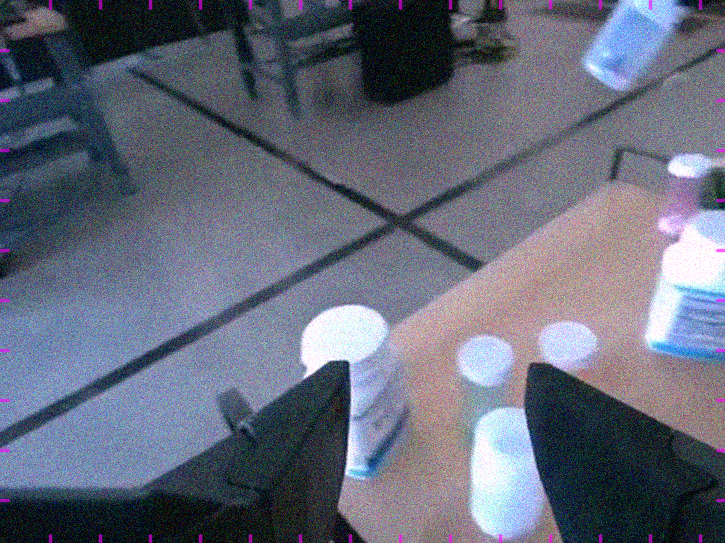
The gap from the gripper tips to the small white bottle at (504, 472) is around 0.121 m.
